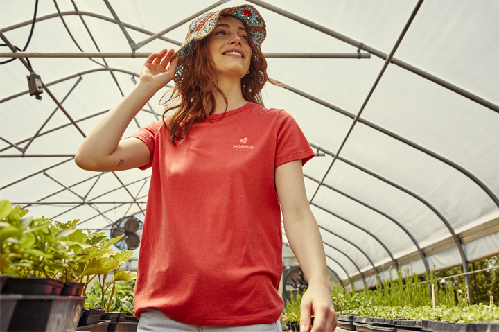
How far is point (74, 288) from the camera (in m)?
0.793
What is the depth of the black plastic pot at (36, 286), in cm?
67.1
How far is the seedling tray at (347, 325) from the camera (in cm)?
380.2
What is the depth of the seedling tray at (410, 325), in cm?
244.3
